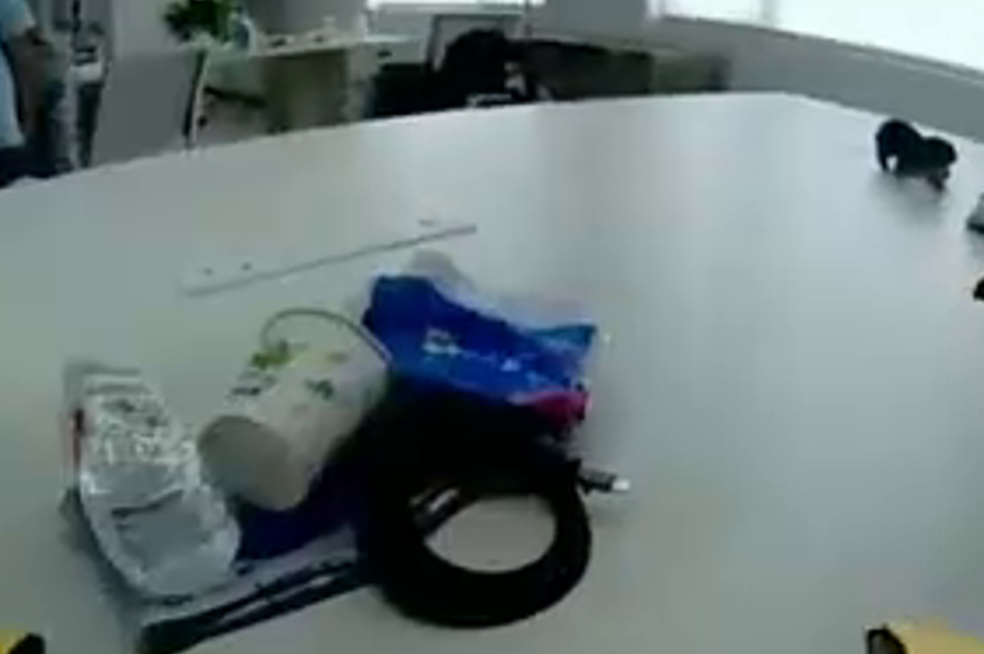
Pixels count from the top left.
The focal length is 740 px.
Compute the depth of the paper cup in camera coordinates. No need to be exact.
About 33 centimetres.
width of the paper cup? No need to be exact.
Close to 5 centimetres.
